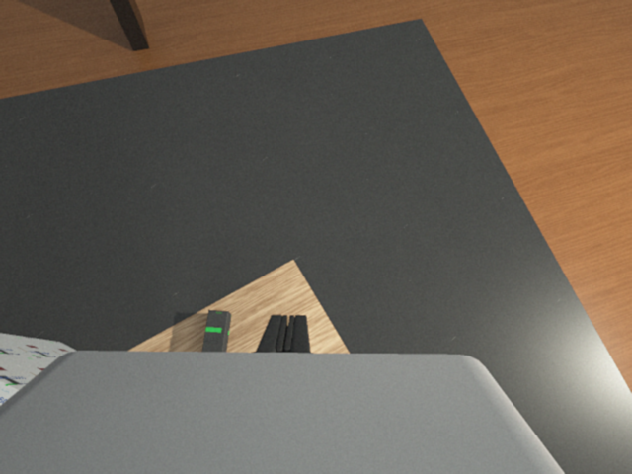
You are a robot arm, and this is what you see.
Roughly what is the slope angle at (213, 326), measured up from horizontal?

Approximately 0 degrees.

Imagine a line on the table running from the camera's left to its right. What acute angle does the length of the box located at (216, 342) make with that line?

Approximately 87 degrees.

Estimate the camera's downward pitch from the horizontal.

Approximately 69 degrees.

